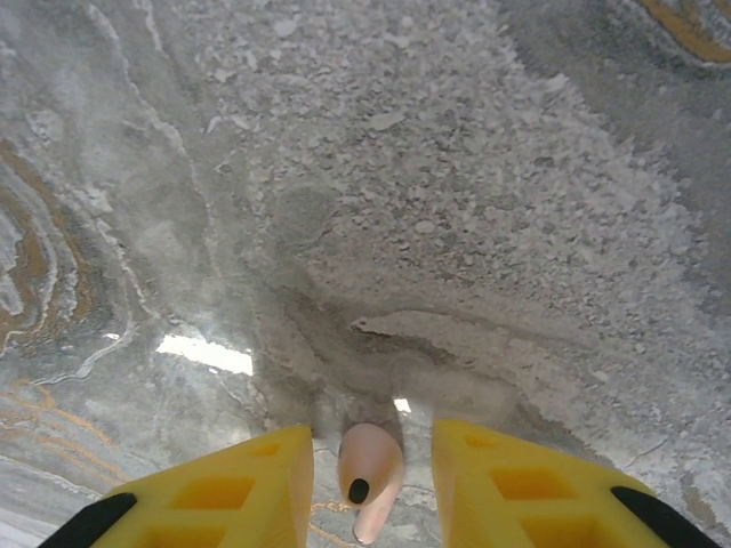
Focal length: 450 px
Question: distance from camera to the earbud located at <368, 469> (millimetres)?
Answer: 89 millimetres.

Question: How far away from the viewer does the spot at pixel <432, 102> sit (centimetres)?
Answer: 7.8 centimetres.

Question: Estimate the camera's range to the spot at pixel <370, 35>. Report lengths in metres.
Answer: 0.075 metres.

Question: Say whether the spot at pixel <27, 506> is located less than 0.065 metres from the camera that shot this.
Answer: No.

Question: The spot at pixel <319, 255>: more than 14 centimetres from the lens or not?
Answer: No.

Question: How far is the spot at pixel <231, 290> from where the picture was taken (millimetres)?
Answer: 91 millimetres.

